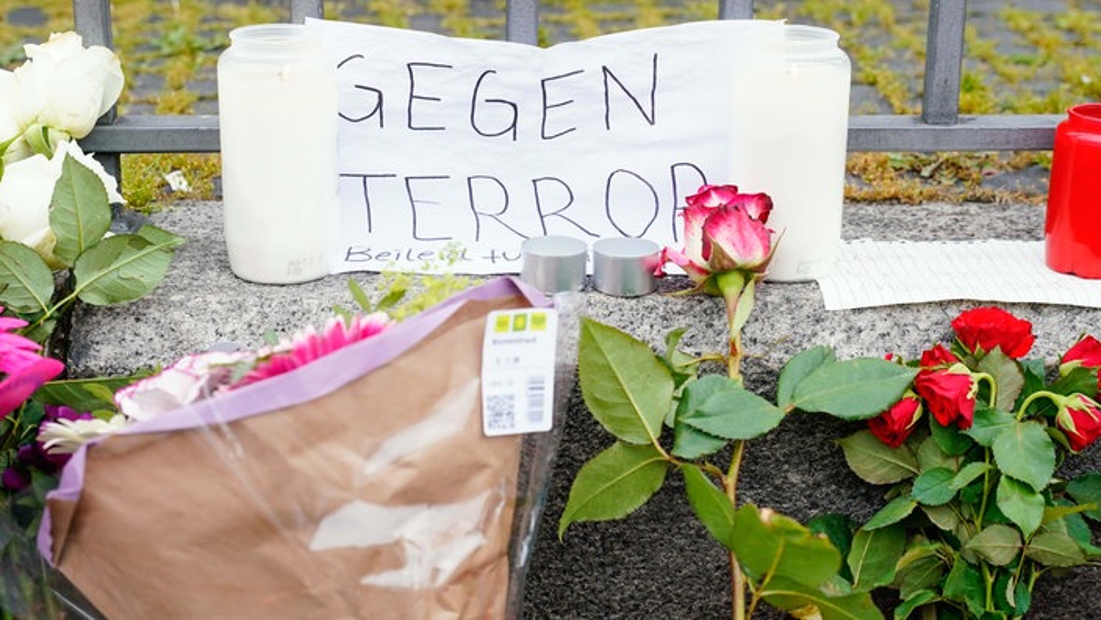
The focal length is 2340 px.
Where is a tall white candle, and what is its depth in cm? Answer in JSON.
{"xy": [277, 152], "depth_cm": 148.9}
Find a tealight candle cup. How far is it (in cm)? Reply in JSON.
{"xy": [554, 263], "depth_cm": 147.5}
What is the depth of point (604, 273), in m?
1.51
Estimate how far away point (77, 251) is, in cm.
144.1
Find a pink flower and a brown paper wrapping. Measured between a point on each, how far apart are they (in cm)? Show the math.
Pink flower: pixel (315, 345), depth ≈ 122.0 cm
Brown paper wrapping: pixel (285, 493), depth ≈ 120.1 cm
Difference in the image plane ≈ 7.7 cm
Depth difference = 122.0 - 120.1 = 1.9 cm
Straight-line distance = √(difference in the image plane² + depth difference²) = √(7.7² + 1.9²) = 7.9 cm
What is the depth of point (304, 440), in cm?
120.0
